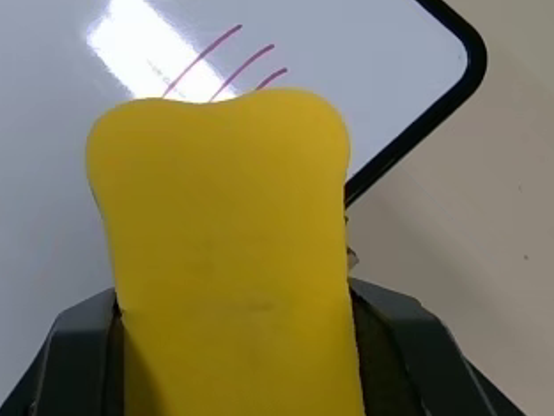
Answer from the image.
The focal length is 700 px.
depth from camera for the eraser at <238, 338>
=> 88 mm
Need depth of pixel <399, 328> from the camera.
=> 84 mm
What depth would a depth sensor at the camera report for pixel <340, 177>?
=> 97 mm
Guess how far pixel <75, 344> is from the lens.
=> 78 mm
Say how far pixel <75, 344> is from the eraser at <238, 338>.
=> 21 mm
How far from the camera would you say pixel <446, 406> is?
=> 71 mm
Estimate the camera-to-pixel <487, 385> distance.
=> 76 mm
